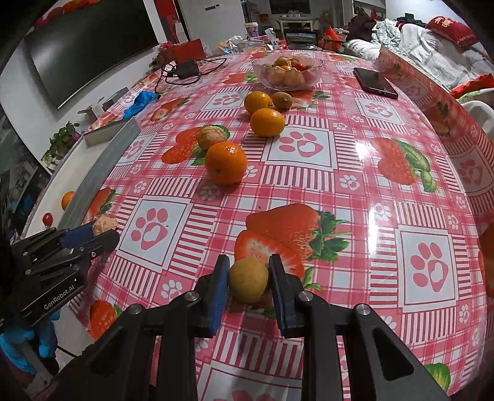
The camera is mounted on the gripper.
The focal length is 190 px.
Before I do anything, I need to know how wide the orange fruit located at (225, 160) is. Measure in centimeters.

3.6 cm

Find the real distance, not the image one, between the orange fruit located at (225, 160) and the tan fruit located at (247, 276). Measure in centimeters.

9.2 cm

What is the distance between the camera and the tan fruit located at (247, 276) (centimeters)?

10.0 cm

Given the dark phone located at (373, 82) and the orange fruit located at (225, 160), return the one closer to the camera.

the orange fruit

